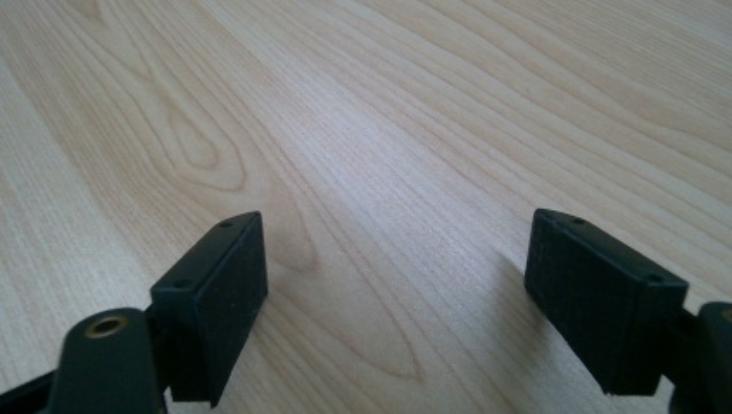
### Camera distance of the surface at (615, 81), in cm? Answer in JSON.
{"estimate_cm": 14.9}

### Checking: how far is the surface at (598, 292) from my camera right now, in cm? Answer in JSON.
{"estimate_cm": 7.0}

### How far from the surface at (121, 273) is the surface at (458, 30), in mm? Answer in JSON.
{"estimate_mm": 157}

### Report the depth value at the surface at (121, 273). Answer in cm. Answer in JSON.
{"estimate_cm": 10.7}

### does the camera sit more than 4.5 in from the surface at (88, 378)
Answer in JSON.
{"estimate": false}

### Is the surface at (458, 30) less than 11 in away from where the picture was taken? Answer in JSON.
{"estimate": true}

